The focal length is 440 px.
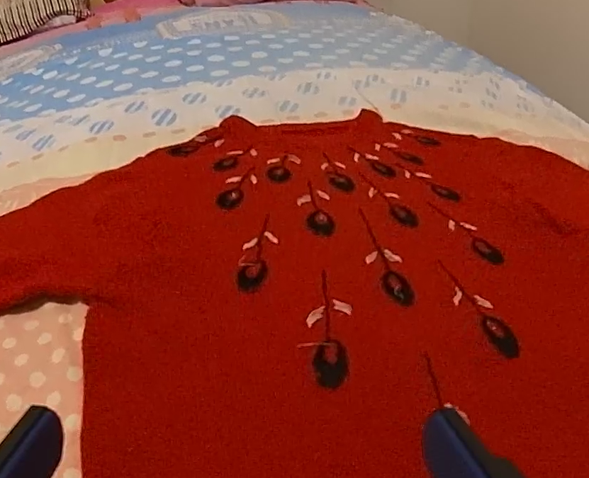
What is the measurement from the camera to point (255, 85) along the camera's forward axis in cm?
56.6

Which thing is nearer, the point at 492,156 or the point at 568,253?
the point at 568,253

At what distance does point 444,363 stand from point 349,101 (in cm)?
38.4

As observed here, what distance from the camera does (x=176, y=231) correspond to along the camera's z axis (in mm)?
304

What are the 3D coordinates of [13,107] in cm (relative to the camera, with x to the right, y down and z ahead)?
(-45.4, -23.6, 60.1)

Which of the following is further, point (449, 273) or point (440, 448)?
point (449, 273)

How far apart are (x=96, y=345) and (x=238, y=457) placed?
102mm

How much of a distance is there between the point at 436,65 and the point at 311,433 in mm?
684

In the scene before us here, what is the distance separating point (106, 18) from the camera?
1194mm

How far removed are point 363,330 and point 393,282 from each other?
0.045 m

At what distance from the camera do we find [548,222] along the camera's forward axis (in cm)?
31.8

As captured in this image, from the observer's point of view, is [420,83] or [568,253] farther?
[420,83]

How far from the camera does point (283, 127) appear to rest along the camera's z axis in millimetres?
453

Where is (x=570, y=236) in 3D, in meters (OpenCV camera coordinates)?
(0.221, -0.009, 0.301)

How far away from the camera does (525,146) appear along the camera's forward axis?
0.447 metres

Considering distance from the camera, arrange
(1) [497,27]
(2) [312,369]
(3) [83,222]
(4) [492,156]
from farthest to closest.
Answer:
(1) [497,27]
(4) [492,156]
(3) [83,222]
(2) [312,369]

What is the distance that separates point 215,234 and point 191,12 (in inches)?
42.35

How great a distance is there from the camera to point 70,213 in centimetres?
33.3

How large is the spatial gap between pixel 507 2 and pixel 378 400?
6.771 feet

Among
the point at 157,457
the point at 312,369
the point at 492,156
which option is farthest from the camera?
the point at 492,156

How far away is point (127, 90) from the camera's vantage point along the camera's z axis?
0.597 meters

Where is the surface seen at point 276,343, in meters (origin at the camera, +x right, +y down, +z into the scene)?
(-0.009, 0.054, 0.225)

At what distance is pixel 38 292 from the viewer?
25.5 centimetres
